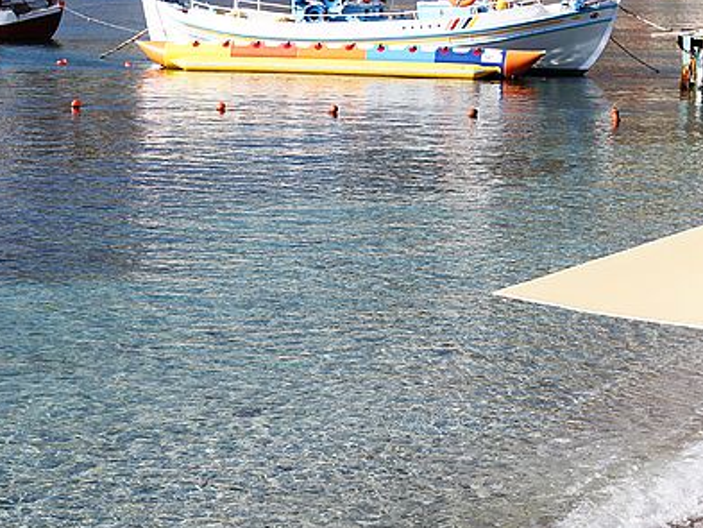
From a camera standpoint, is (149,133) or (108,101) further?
(108,101)

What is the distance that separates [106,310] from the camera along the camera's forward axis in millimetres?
17690

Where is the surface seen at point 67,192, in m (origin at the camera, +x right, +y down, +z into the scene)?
(-4.15, -1.05, 26.61)

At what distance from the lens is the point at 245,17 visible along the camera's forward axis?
154 ft

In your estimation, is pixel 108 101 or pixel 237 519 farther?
pixel 108 101

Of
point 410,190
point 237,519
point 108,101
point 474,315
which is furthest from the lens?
point 108,101

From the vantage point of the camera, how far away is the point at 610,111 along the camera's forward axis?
1507 inches

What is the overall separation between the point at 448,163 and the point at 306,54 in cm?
1602

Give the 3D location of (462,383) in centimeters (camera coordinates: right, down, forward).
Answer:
(90, 98, 1493)

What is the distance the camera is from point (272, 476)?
12203 mm

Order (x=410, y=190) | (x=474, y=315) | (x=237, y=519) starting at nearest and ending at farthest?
1. (x=237, y=519)
2. (x=474, y=315)
3. (x=410, y=190)

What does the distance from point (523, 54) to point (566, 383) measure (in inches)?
1178

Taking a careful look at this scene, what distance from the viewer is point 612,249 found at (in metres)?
21.4

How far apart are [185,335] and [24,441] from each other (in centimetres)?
365

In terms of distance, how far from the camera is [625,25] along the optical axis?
70.3m

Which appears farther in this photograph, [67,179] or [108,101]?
[108,101]

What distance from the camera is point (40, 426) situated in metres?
13.4

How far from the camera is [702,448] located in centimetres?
1302

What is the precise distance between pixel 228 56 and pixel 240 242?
25.7 metres

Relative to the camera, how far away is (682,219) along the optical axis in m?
24.1

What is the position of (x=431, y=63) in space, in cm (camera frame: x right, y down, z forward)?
(193, -482, 4466)

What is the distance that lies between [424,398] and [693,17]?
60.3 metres

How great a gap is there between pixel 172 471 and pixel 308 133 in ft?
74.9
